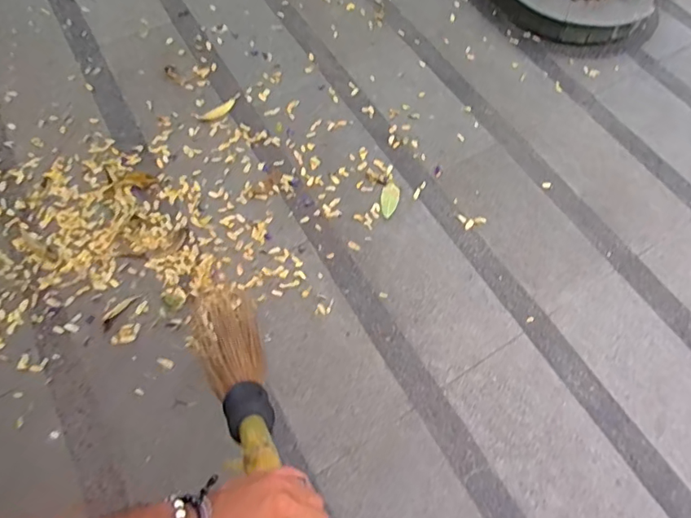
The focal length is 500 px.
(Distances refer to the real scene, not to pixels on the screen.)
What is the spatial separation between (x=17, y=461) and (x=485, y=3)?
226.4 centimetres

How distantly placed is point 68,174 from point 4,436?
0.769 m

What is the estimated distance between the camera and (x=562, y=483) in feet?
4.141

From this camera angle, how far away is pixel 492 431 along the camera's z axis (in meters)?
1.318

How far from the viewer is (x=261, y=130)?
5.823ft

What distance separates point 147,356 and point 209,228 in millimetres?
400

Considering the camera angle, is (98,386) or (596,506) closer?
(596,506)

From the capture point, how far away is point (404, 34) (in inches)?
79.96

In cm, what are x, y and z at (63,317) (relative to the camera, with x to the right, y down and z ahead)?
(-74.7, 14.9, 146.2)

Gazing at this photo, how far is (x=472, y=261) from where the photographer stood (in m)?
1.528

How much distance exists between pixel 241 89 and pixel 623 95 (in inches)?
58.86

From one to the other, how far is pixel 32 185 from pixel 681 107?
233.6 centimetres

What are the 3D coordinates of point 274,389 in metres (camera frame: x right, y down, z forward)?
(-0.178, 0.336, 1.370)

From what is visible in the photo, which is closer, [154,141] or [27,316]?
[27,316]

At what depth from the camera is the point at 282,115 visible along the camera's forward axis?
1.813 meters

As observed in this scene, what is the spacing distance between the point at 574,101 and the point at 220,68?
1.375m

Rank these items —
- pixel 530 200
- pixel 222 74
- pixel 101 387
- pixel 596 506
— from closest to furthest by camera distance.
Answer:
pixel 596 506 < pixel 101 387 < pixel 530 200 < pixel 222 74

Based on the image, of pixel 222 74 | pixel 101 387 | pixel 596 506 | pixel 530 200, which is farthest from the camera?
pixel 222 74

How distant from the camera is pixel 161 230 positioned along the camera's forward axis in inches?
62.47

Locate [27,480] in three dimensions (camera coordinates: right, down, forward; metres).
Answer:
(-0.735, 0.513, 1.318)

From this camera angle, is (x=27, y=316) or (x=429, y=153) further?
(x=429, y=153)

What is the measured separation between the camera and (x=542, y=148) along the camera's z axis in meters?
1.707

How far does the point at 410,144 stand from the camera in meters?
1.738
